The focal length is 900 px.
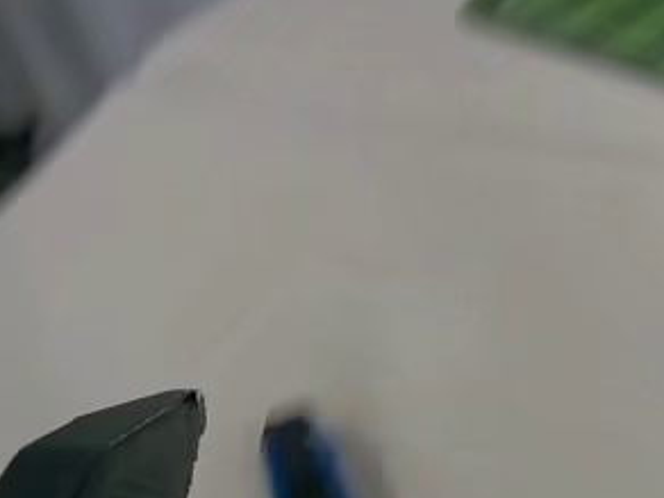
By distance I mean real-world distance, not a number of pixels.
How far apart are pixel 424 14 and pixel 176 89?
0.09 meters

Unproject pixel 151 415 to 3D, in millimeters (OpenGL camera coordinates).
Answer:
(-17, -16, -89)

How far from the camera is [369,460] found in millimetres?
171

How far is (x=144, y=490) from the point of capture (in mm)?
84

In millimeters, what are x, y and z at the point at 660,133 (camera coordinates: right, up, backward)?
(91, 33, -244)

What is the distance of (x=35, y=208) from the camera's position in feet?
0.89

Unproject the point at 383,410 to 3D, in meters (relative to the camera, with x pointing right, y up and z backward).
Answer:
(0.010, -0.033, -0.180)

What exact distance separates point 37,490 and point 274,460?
102 millimetres

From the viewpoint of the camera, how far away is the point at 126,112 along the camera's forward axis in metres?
0.31

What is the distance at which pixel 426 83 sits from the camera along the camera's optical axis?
288 millimetres

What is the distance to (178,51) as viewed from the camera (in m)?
0.34

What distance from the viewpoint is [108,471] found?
0.252 ft

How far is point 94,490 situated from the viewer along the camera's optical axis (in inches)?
2.91

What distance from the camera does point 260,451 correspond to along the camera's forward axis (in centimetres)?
17.8

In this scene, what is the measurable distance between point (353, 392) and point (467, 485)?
1.32 inches
